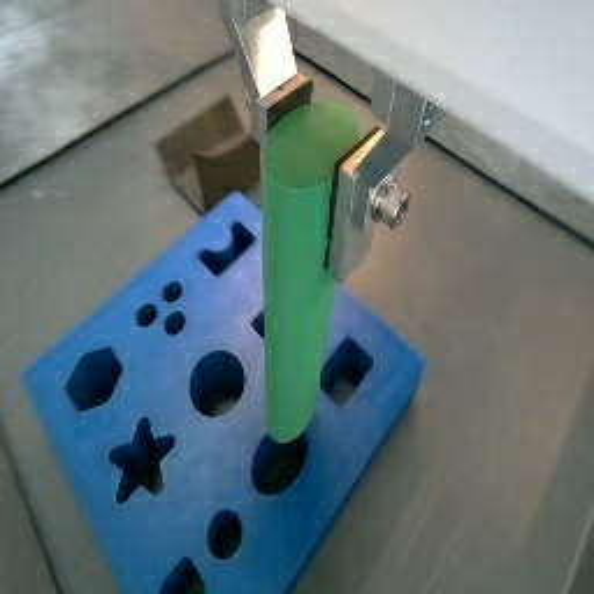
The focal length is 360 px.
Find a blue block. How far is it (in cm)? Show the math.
Pixel: (151, 411)
Endpoints: (102, 306), (327, 531)
Size in pixels = √((327 − 102)² + (531 − 306)²) = 318 px
Real size ≈ 23.0 cm
Depth = focal length × real size / size in pixels = 360 × 23.0 / 318 = 26.0 cm
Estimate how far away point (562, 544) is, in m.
0.27
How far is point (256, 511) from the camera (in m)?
0.24
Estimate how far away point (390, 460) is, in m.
0.30
